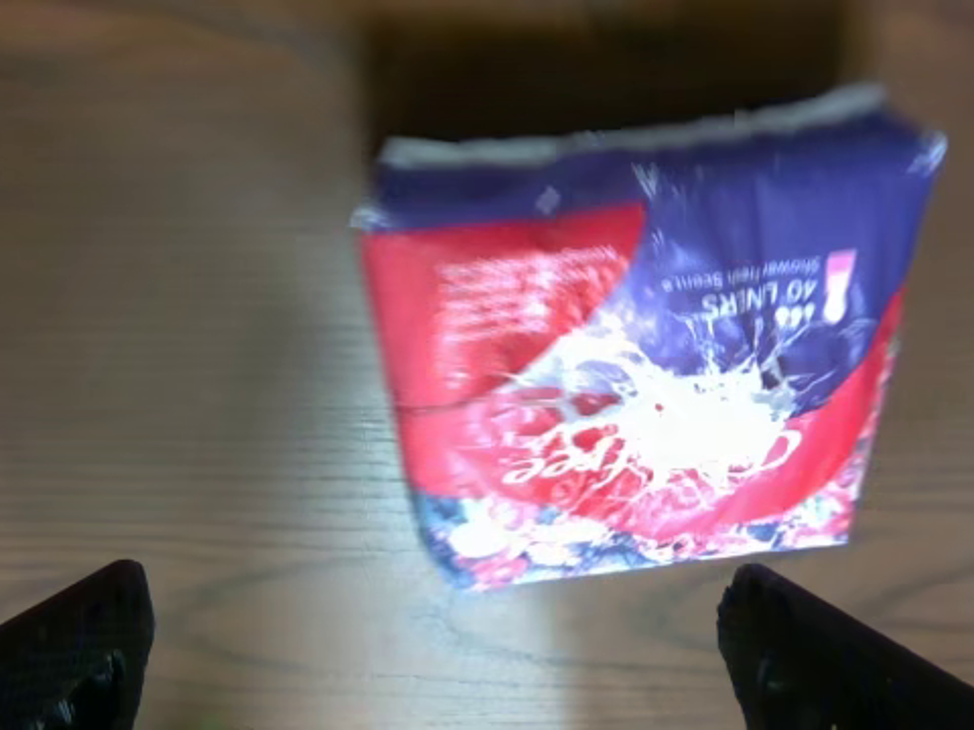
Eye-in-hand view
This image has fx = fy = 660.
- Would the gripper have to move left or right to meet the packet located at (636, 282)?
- right
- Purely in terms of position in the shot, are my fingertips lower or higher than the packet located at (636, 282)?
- lower
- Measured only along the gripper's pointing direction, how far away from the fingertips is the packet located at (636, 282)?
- 0.07 m
